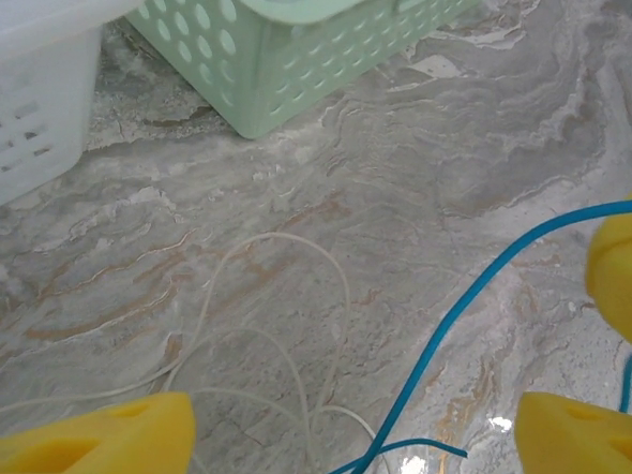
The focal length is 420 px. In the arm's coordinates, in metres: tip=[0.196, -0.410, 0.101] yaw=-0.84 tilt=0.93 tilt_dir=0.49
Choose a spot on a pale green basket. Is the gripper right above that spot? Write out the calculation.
Pale green basket: at (260, 58)
Going straight down, the gripper lands at: (290, 434)
Offset right in the picture: about -0.031 m
Offset up in the picture: about 0.123 m
Picture right, in the arm's axes = (cos(yaw), sin(yaw)) = (cos(-0.84), sin(-0.84)) = (0.667, -0.745)
Picture up, in the arm's axes = (-sin(yaw), cos(yaw)) = (0.745, 0.667)
Move = offset right * picture right + offset up * picture up = -0.031 * (0.667, -0.745) + 0.123 * (0.745, 0.667) = (0.071, 0.105) m
New position = tip + move = (0.196, -0.410) + (0.071, 0.105) = (0.267, -0.305) m
Distance to move = sqrt(0.071^2 + 0.105^2) = 0.127 m
Lined up (within 0.02 m)? 0.127 >= 0.02, so no
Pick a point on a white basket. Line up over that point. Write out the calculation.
White basket: at (48, 36)
Going straight down, the gripper lands at: (290, 434)
Offset right in the picture: about -0.072 m
Offset up in the picture: about 0.067 m
Picture right, in the arm's axes = (cos(yaw), sin(yaw)) = (cos(-0.84), sin(-0.84)) = (0.667, -0.745)
Picture up, in the arm's axes = (-sin(yaw), cos(yaw)) = (0.745, 0.667)
Move = offset right * picture right + offset up * picture up = -0.072 * (0.667, -0.745) + 0.067 * (0.745, 0.667) = (0.002, 0.098) m
New position = tip + move = (0.196, -0.410) + (0.002, 0.098) = (0.198, -0.312) m
Distance to move = sqrt(0.002^2 + 0.098^2) = 0.098 m
Lined up before the move (within 0.02 m)? 0.098 >= 0.02, so no
